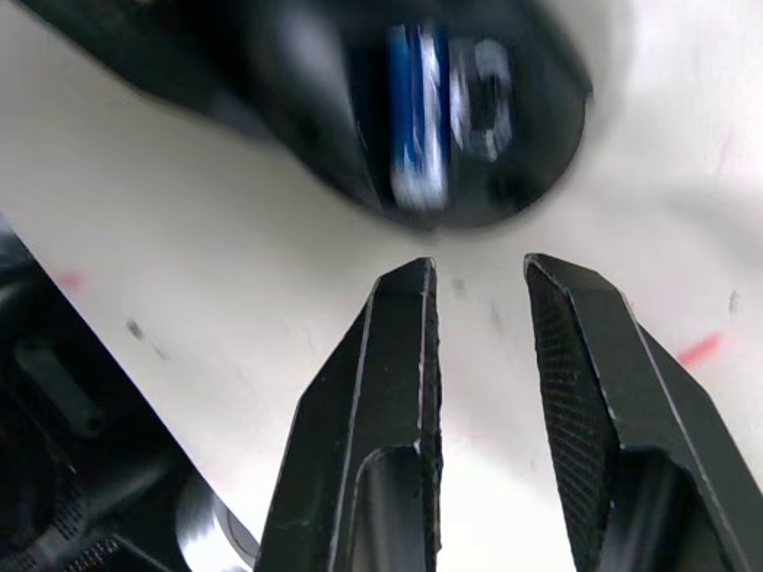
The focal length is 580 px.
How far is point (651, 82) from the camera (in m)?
0.13
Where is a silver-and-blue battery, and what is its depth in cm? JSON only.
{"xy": [419, 57], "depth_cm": 10.9}
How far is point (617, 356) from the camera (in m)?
0.07
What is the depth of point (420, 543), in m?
0.06
